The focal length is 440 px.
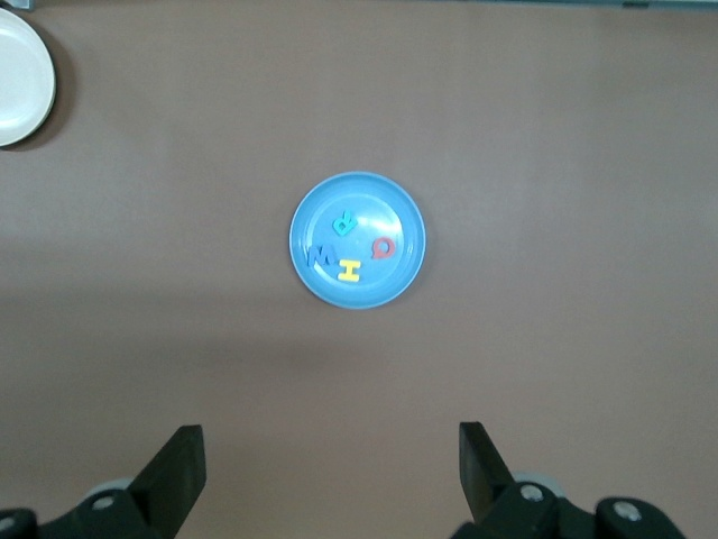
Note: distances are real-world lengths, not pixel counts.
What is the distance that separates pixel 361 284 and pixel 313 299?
0.08 m

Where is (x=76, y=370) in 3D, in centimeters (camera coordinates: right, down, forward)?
(-44.8, 15.5, 67.7)

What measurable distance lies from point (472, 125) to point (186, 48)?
0.44 meters

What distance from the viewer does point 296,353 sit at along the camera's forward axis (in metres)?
0.67

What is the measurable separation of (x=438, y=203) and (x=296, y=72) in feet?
0.94

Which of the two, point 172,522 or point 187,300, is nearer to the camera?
point 172,522

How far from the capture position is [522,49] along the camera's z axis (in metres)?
0.63

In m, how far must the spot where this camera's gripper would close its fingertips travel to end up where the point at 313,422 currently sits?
0.54

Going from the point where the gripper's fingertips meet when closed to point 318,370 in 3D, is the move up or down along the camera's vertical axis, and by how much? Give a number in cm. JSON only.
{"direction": "down", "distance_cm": 9.2}

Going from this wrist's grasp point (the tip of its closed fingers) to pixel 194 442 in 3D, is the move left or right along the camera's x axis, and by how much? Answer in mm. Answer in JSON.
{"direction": "left", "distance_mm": 44}

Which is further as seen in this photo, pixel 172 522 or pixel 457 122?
pixel 457 122

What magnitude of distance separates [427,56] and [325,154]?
207mm

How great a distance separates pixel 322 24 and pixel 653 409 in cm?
76.8

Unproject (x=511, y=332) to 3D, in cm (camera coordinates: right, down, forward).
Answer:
(22.7, 9.4, 65.9)

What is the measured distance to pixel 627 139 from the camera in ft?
2.09

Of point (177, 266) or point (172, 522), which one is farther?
point (177, 266)

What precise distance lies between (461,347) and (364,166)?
0.31 metres

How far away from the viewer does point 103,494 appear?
105 millimetres

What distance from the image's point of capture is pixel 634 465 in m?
0.67

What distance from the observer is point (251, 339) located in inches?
26.34

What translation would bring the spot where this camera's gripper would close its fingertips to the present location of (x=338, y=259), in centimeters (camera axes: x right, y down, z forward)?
(-2.4, -7.7, 48.9)

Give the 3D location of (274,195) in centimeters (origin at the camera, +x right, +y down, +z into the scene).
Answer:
(-13.1, -11.3, 65.4)

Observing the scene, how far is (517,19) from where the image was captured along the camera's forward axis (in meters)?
0.63

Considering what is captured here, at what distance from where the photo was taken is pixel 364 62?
638mm

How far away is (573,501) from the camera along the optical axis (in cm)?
67.3
